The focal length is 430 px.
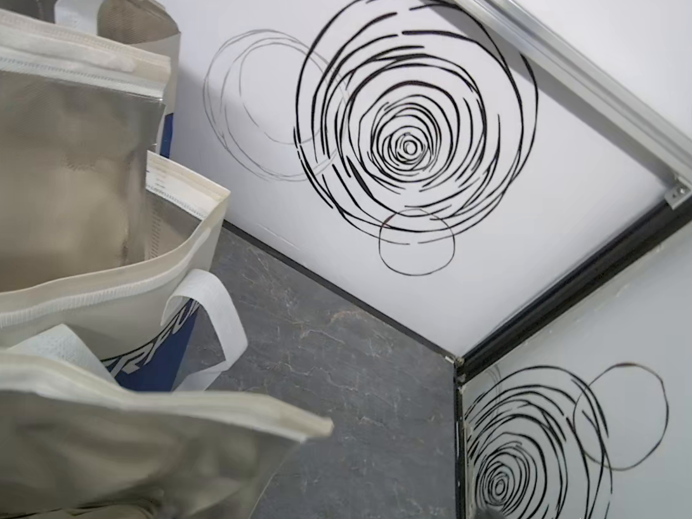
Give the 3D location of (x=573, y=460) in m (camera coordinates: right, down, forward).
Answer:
(0.277, 0.230, 0.518)

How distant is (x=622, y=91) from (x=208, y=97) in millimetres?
507

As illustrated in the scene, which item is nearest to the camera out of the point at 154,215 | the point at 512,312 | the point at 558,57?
the point at 154,215

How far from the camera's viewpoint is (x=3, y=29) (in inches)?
9.33

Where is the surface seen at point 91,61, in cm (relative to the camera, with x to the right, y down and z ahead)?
(-16.1, -11.5, 26.9)

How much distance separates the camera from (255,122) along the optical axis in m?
0.616

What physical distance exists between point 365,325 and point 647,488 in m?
0.392

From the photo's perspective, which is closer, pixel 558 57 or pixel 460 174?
pixel 558 57

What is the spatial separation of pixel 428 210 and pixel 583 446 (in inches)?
13.75

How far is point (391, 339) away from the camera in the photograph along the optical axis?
69.6cm

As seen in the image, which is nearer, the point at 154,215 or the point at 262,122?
the point at 154,215

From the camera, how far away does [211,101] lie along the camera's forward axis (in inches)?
23.99

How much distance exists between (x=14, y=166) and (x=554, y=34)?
0.494 meters

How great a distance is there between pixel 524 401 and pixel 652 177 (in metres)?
0.327

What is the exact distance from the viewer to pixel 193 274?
272 mm

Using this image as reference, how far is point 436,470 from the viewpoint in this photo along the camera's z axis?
0.577 metres

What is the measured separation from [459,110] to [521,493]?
0.473m

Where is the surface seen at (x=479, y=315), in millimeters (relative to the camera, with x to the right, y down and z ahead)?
(226, 92, 731)

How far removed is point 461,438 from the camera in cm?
70.7

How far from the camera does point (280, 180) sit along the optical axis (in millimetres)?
658

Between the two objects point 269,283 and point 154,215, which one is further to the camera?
point 269,283

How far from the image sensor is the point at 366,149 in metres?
0.611

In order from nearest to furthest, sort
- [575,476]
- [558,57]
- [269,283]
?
[558,57] → [575,476] → [269,283]
